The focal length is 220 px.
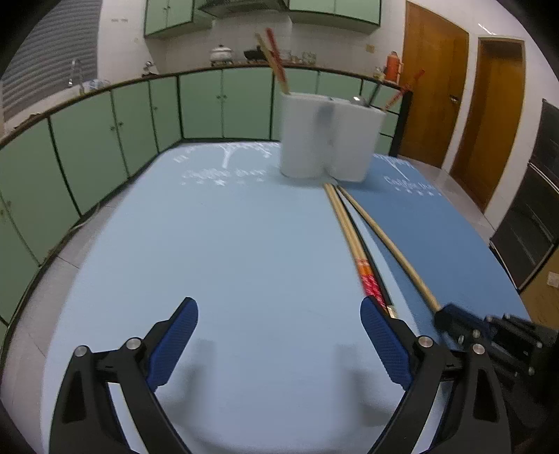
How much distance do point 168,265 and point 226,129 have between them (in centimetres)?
198.6

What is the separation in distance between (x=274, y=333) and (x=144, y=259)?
14.4 centimetres

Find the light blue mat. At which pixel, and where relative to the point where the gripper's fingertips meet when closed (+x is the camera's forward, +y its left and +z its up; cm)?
(210, 244), offset (7.2, 6.8, 2.8)

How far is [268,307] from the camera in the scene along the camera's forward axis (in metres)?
0.16

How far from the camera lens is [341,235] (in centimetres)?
22.5

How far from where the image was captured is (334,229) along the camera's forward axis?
9.08 inches

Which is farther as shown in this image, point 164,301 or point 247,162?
point 247,162

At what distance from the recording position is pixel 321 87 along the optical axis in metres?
1.43

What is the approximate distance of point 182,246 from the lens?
19.9 cm

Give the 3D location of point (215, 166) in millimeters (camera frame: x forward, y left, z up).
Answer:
(328, 106, 117)

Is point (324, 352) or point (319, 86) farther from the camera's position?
point (319, 86)

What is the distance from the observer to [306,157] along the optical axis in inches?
11.49

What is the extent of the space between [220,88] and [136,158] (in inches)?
37.53

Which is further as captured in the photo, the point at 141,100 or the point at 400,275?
the point at 141,100

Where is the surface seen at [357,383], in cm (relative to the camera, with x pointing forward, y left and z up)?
(11.4, -5.3, -9.9)

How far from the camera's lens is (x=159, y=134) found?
1516mm

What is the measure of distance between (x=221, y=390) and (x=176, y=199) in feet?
0.76

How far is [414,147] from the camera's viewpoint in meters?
2.05
